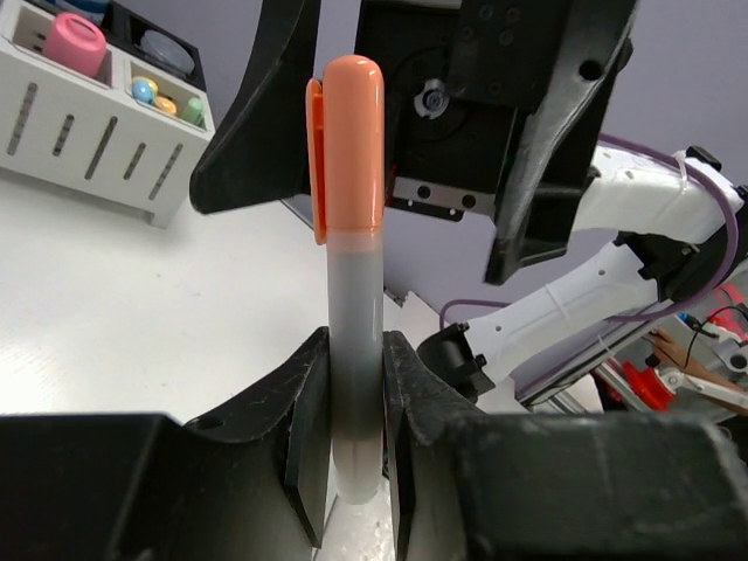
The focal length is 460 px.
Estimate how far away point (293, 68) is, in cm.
17.0
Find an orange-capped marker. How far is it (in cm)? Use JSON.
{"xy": [346, 104], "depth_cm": 10.5}
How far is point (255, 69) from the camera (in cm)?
16.2
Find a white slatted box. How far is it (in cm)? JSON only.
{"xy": [76, 131], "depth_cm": 41.4}
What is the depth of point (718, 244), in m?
0.406
